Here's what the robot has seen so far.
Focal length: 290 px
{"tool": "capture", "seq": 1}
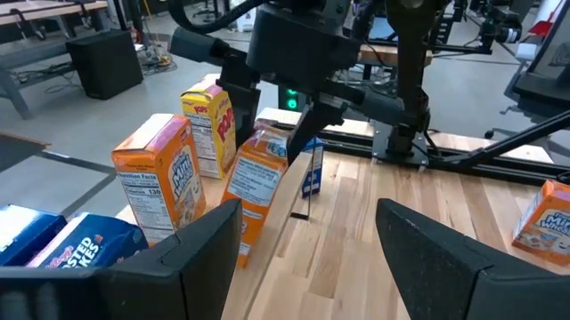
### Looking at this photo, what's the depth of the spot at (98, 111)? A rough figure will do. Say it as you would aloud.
Nine feet.

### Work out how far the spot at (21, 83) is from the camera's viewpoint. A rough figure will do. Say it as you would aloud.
Nine feet.

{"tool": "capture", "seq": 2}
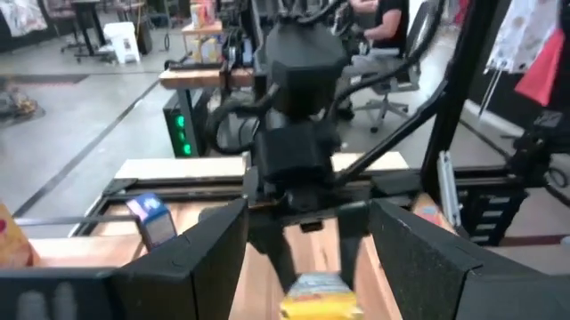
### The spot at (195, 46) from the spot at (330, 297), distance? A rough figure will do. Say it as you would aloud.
Seven feet.

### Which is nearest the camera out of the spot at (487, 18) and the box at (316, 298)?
The box at (316, 298).

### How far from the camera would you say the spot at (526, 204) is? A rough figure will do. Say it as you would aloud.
Six feet.

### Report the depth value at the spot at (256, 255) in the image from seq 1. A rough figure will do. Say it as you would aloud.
One foot.

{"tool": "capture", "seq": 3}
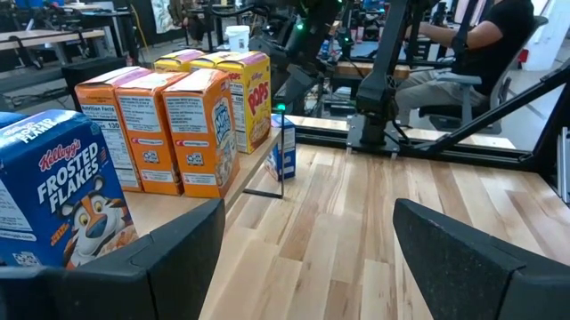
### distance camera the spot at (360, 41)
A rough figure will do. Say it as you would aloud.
Seven feet.

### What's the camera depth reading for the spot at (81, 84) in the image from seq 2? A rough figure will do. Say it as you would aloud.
Fourteen feet.

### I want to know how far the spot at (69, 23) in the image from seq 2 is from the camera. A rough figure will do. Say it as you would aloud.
Seventeen feet.

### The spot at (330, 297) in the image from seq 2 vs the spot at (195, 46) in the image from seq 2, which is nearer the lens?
The spot at (330, 297) in the image from seq 2.

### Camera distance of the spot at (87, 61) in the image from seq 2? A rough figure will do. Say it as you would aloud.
Seventeen feet.

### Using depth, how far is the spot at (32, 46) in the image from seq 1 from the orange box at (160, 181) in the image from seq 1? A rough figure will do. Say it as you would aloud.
Twelve feet.

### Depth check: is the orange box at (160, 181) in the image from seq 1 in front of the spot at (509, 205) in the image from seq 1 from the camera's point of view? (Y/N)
Y.

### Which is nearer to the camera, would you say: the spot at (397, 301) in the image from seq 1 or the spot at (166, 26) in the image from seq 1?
The spot at (397, 301) in the image from seq 1.

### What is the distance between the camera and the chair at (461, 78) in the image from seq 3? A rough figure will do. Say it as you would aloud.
Five feet.

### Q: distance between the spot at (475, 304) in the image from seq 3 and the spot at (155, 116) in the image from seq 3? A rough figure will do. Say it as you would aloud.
One foot.

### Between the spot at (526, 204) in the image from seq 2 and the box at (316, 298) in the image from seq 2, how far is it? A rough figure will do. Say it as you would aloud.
Eight feet.

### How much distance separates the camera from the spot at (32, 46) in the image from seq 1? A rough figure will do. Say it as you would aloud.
Nine feet.

